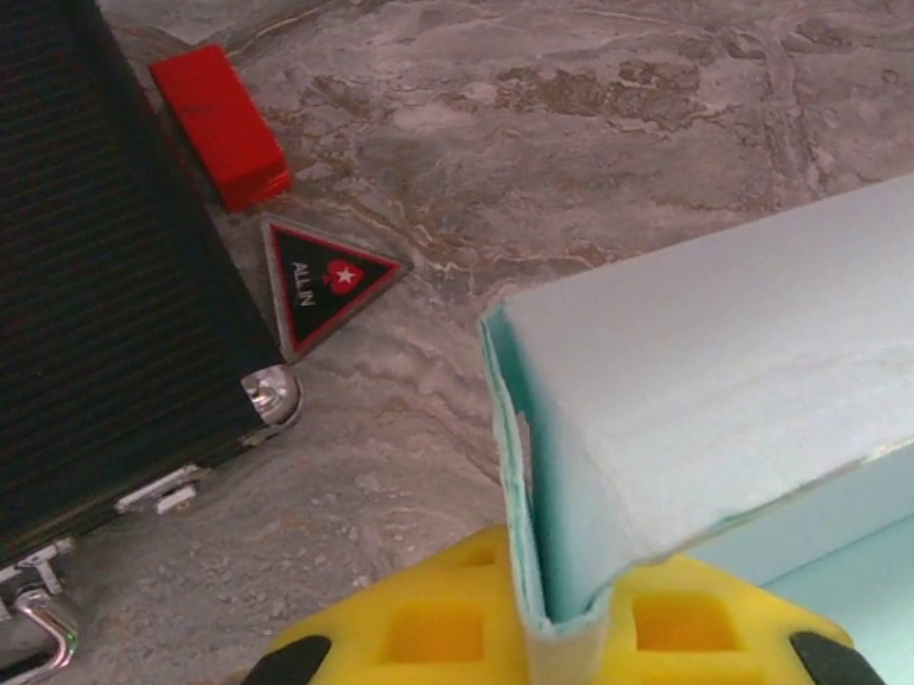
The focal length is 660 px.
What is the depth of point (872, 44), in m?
0.42
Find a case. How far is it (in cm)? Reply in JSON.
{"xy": [102, 250], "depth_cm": 21.3}
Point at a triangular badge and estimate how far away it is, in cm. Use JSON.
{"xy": [322, 282], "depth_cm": 28.7}
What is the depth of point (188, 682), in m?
0.24
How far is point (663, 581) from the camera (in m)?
0.07
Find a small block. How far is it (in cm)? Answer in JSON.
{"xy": [221, 122], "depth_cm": 27.0}
